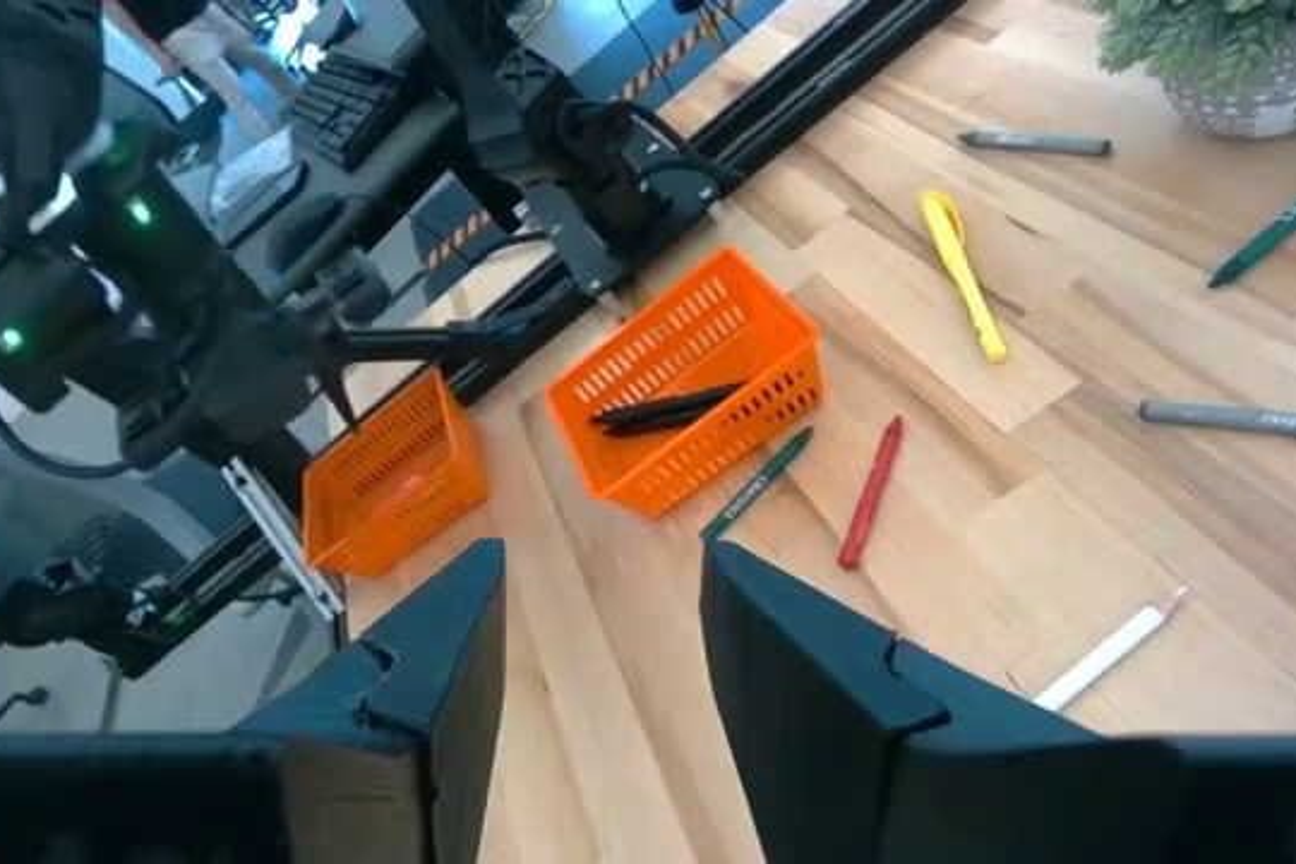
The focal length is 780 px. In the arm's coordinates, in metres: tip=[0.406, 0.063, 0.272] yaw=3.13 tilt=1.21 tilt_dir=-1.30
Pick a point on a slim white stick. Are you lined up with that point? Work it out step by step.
Slim white stick: pixel (1129, 637)
Where the gripper would land if lowered straight down: below the picture
Gap right in the picture ~ 0.066 m
Gap up in the picture ~ 0.089 m
Picture right, in the arm's axes = (cos(yaw), sin(yaw)) = (cos(3.13), sin(3.13)) = (-1.000, 0.012)
Picture up, in the arm's axes = (-sin(yaw), cos(yaw)) = (-0.012, -1.000)
Move = gap right * picture right + gap up * picture up = 0.066 * (-1.000, 0.012) + 0.089 * (-0.012, -1.000) = (-0.067, -0.088) m
Target = tip + move = (0.406, 0.063) + (-0.067, -0.088) = (0.339, -0.025) m
Distance to move = sqrt((-0.067)**2 + (-0.088)**2) = 0.111 m
Lined up (within 0.02 m)? 0.111 >= 0.02, so no
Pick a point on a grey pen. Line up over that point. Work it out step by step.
Grey pen: pixel (1246, 418)
Where the gripper would land if lowered straight down: below the picture
Gap right in the picture ~ 0.142 m
Gap up in the picture ~ 0.161 m
Picture right, in the arm's axes = (cos(yaw), sin(yaw)) = (cos(3.13), sin(3.13)) = (-1.000, 0.012)
Picture up, in the arm's axes = (-sin(yaw), cos(yaw)) = (-0.012, -1.000)
Move = gap right * picture right + gap up * picture up = 0.142 * (-1.000, 0.012) + 0.161 * (-0.012, -1.000) = (-0.144, -0.159) m
Target = tip + move = (0.406, 0.063) + (-0.144, -0.159) = (0.262, -0.096) m
Distance to move = sqrt((-0.144)**2 + (-0.159)**2) = 0.215 m
Lined up before moving (within 0.02 m)? 0.215 >= 0.02, so no
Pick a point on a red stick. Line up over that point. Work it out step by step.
Red stick: pixel (867, 505)
Where the gripper would land if lowered straight down: below the picture
Gap right in the picture ~ -0.007 m
Gap up in the picture ~ 0.185 m
Picture right, in the arm's axes = (cos(yaw), sin(yaw)) = (cos(3.13), sin(3.13)) = (-1.000, 0.012)
Picture up, in the arm's axes = (-sin(yaw), cos(yaw)) = (-0.012, -1.000)
Move = gap right * picture right + gap up * picture up = -0.007 * (-1.000, 0.012) + 0.185 * (-0.012, -1.000) = (0.005, -0.185) m
Target = tip + move = (0.406, 0.063) + (0.005, -0.185) = (0.411, -0.122) m
Distance to move = sqrt(0.005**2 + (-0.185)**2) = 0.185 m
Lined up before moving (within 0.02 m)? 0.185 >= 0.02, so no
